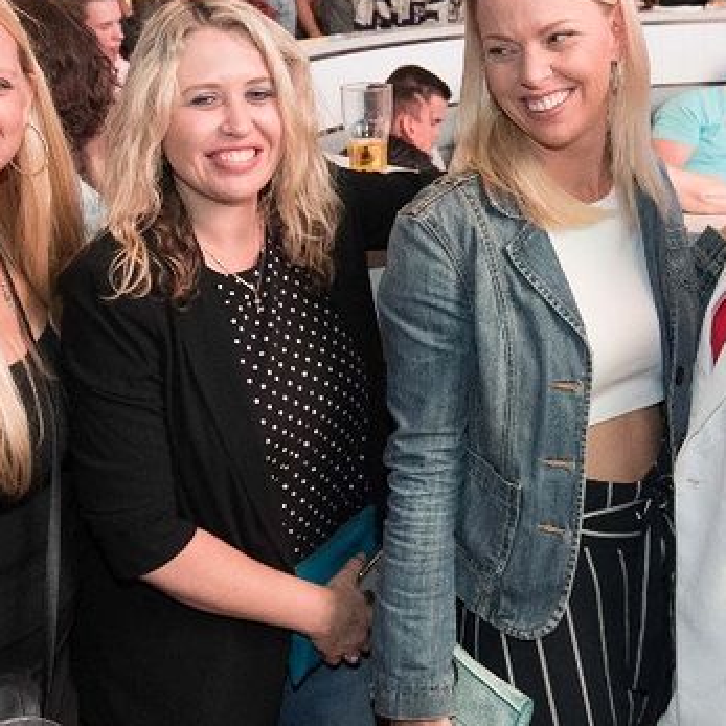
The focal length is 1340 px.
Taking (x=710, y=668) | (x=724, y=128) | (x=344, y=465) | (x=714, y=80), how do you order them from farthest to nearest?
(x=714, y=80) → (x=724, y=128) → (x=344, y=465) → (x=710, y=668)

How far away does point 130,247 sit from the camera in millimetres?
1567

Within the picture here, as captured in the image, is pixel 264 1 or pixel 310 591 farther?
pixel 264 1

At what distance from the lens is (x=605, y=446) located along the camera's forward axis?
158 centimetres

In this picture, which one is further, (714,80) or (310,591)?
(714,80)

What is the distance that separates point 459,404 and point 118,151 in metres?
0.52

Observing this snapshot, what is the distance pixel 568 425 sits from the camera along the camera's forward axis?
151 centimetres

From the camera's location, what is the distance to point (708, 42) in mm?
6161

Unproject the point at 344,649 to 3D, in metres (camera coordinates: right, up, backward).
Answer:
(-0.02, -0.36, -1.71)

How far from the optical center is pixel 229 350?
160cm

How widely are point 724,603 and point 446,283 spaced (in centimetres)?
46

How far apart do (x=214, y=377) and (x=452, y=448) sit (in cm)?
29

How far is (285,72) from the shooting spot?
1.69m

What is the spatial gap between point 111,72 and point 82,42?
0.59 ft

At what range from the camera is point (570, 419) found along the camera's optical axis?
1.51 m

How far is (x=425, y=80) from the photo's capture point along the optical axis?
13.4ft

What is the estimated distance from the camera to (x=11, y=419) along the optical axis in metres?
1.57

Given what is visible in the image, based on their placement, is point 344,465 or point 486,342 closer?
point 486,342

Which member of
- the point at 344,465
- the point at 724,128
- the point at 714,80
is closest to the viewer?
the point at 344,465

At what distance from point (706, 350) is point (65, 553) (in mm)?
821

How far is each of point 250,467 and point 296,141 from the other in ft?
1.40

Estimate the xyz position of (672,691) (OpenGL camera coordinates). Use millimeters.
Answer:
(380, -403, -1664)

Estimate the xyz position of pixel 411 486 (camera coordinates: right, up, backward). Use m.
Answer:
(0.05, -0.14, -1.53)
